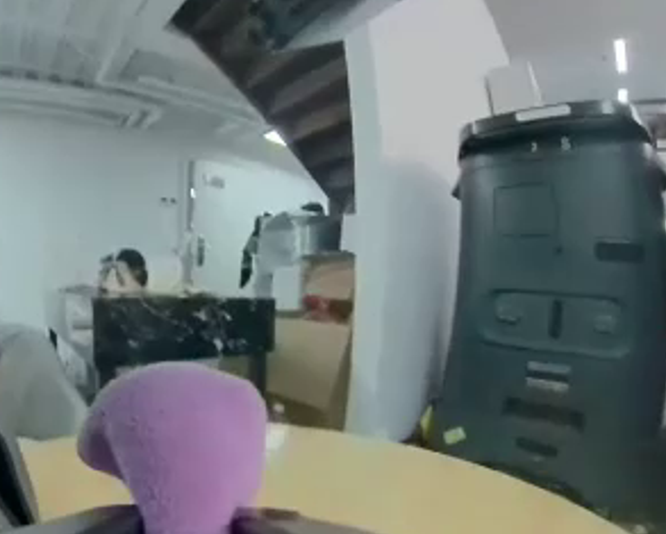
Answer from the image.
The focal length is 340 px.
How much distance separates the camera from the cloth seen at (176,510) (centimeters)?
approximately 8 cm

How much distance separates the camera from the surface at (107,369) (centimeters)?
approximately 55 cm

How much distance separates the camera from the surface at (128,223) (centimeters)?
approximately 285 cm

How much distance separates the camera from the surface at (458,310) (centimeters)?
approximately 99 cm

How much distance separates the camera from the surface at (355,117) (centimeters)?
approximately 104 cm

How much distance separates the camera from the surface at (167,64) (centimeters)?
approximately 242 cm

